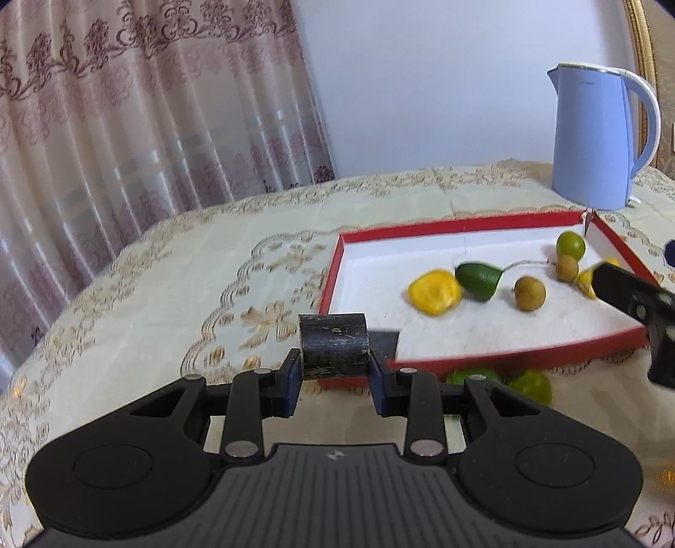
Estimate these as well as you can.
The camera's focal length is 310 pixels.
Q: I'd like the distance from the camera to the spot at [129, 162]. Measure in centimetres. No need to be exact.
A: 74 centimetres
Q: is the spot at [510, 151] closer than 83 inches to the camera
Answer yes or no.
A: yes
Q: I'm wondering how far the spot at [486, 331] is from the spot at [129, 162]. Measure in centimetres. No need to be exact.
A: 97 centimetres
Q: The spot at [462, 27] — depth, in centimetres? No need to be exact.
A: 80 centimetres
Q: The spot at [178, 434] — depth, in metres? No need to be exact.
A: 0.06 metres
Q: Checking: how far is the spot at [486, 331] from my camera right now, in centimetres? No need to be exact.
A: 24 centimetres
